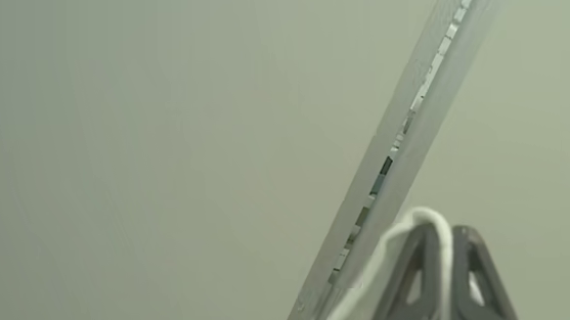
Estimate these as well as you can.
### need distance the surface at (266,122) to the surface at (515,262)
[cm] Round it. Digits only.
43

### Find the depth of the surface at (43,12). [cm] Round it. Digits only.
61

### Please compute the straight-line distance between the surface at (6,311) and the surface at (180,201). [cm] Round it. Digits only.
23

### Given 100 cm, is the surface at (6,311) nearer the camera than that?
yes

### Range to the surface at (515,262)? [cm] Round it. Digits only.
72

